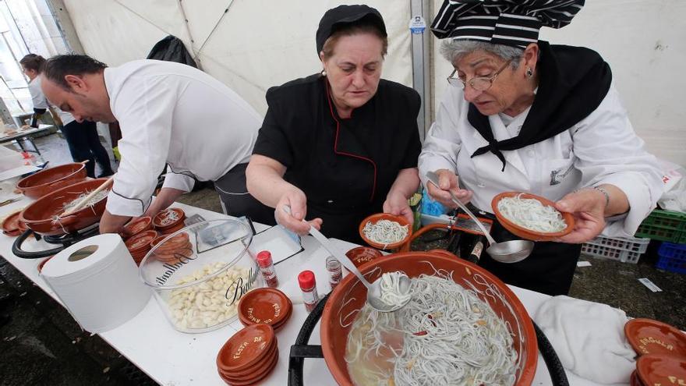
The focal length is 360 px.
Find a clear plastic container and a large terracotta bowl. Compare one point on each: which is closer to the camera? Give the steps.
Clear plastic container: at (201, 274), depth: about 97.7 cm
Large terracotta bowl: at (55, 207), depth: about 139.5 cm
Depths: 97.7 < 139.5
Closer to the camera: clear plastic container
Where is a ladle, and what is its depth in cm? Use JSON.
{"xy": [352, 268], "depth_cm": 75.7}
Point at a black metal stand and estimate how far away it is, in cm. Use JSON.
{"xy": [51, 240], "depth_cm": 129.5}
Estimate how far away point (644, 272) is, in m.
1.699
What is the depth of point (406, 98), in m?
1.159
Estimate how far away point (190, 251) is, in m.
1.053
